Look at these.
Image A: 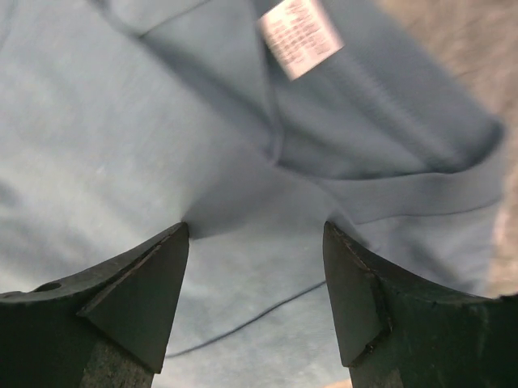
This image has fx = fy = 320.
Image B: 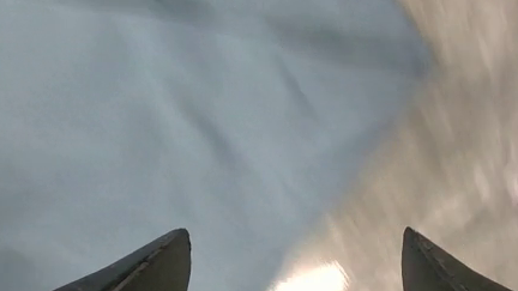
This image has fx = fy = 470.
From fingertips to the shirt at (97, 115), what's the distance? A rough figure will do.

0.17 m

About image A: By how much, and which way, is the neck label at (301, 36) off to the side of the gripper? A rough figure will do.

right 0.02 m

